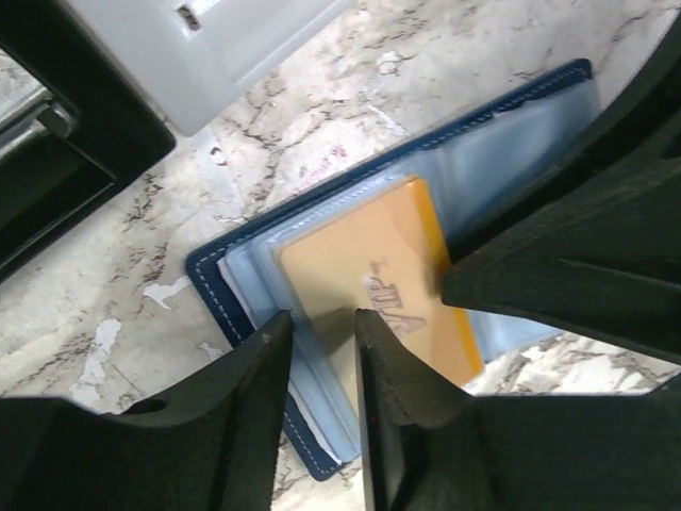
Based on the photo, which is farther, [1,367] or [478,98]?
[478,98]

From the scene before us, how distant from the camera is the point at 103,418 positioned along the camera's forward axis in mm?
39

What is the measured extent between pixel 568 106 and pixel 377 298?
10.0cm

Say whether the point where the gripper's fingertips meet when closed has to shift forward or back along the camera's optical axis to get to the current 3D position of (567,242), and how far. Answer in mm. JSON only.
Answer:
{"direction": "back", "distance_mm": 20}

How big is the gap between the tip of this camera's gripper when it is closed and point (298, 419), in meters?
0.044

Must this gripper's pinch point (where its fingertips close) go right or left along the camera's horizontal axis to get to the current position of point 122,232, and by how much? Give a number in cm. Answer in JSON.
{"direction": "left", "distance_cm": 5.7}

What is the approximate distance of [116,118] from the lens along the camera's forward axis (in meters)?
0.084

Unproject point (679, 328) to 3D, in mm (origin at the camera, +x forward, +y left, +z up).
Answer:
(128, -96, -21)

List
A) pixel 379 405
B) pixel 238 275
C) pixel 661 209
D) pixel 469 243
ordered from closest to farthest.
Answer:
pixel 379 405
pixel 661 209
pixel 238 275
pixel 469 243

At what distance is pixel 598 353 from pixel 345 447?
0.142 meters

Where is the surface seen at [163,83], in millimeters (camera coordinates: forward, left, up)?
(85, 32, 31)

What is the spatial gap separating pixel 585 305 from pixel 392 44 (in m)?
0.100

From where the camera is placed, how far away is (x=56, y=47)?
6.7cm

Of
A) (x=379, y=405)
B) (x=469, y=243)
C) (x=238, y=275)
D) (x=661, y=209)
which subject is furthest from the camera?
(x=469, y=243)

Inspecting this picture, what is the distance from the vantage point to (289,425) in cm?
16.7

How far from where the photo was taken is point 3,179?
8.3cm

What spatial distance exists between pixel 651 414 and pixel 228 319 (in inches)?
5.12

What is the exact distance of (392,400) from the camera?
0.245ft

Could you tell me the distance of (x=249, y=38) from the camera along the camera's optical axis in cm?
9.4

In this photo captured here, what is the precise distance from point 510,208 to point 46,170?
0.426 feet

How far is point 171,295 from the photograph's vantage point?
0.142 m

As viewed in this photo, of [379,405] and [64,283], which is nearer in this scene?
[379,405]

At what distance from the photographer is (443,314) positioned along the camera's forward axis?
0.170 metres

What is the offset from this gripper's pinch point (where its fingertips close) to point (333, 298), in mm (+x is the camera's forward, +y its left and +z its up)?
(5, -3, 6)

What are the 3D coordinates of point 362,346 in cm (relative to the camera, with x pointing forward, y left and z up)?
(11.4, -0.5, -2.2)

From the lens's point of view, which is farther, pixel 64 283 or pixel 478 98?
pixel 478 98
